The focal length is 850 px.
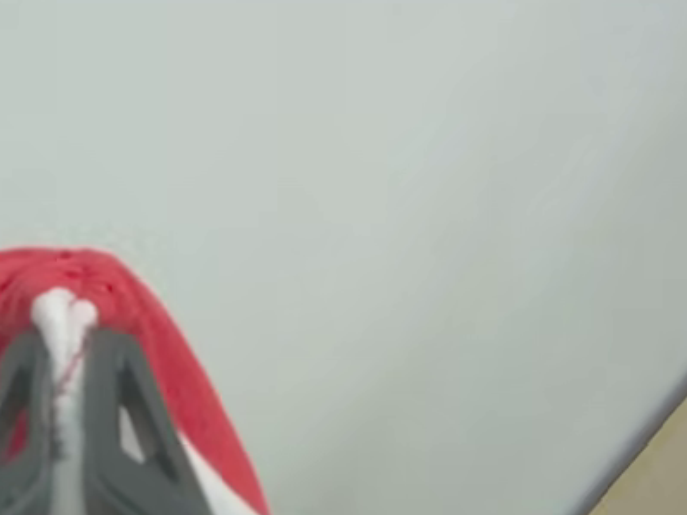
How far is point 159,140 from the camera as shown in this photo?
0.545 meters

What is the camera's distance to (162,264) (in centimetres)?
59.0

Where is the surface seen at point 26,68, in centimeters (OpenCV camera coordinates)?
(-17.5, -11.1, 45.7)

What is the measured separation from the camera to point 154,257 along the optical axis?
0.582m

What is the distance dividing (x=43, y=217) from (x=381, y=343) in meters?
0.387

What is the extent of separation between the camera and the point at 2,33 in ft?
1.435

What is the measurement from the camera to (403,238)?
75.5 cm

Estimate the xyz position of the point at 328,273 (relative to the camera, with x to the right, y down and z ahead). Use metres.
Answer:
(-0.014, 0.012, 0.720)

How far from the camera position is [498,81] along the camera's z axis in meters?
0.726

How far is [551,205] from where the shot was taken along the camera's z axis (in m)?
0.818

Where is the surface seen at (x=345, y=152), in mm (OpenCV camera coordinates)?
(-1, -80, 673)

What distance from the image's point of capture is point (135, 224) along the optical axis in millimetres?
560

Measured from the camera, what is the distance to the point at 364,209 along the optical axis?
2.350 ft
